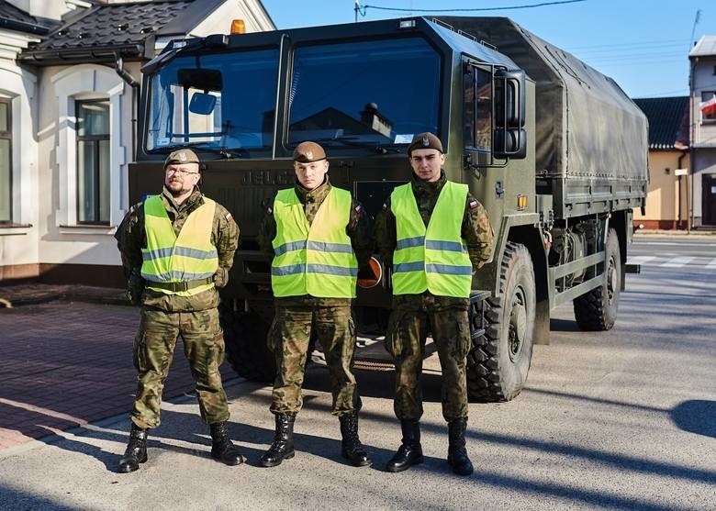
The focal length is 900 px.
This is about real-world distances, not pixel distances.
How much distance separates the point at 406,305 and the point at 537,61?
352 centimetres

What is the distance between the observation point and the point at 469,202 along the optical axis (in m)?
5.21

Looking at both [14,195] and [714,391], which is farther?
[14,195]

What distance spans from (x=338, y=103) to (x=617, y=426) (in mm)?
2909

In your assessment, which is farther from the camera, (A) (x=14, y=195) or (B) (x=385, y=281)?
(A) (x=14, y=195)

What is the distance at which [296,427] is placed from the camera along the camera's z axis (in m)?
6.09

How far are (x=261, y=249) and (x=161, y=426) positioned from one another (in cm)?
149

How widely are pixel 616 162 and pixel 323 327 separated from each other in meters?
5.81

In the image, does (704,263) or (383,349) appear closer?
(383,349)

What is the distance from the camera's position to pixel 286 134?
6.14 m

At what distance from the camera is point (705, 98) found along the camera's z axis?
3903cm

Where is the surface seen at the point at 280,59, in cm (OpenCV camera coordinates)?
(-54, -137, 626)

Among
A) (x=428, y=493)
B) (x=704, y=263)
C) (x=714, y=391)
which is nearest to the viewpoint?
(x=428, y=493)

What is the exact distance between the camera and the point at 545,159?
25.4ft

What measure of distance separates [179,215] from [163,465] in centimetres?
145

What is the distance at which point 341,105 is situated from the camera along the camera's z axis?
6016 millimetres

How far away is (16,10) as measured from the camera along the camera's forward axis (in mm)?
14281

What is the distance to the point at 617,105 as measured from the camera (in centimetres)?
1034

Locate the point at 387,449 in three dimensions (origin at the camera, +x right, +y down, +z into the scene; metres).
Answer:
(0.18, 1.20, 5.54)

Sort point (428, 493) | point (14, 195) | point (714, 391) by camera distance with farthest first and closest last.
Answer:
point (14, 195) > point (714, 391) > point (428, 493)

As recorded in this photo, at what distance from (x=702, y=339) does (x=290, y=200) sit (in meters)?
6.30

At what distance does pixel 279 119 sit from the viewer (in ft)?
20.3

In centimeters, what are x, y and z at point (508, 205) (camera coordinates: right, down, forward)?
(107, -36, 641)
